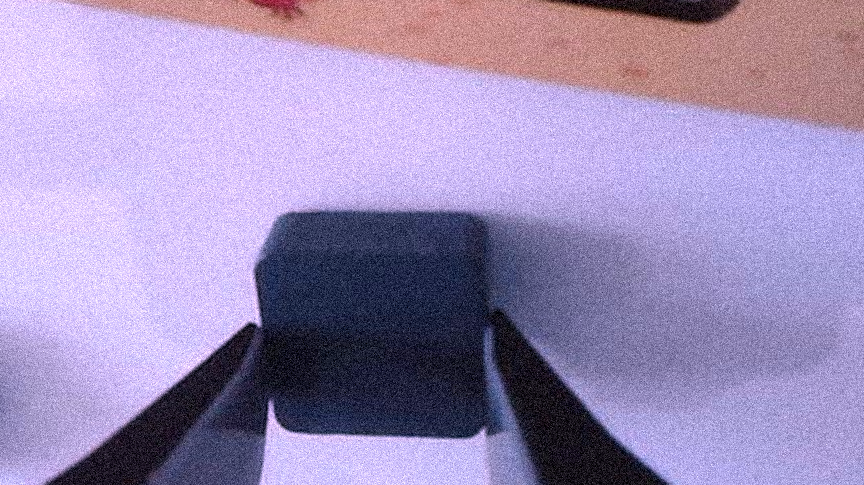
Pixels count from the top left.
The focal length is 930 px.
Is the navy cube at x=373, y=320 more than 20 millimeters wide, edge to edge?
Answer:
yes
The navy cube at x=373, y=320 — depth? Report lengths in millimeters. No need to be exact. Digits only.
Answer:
123
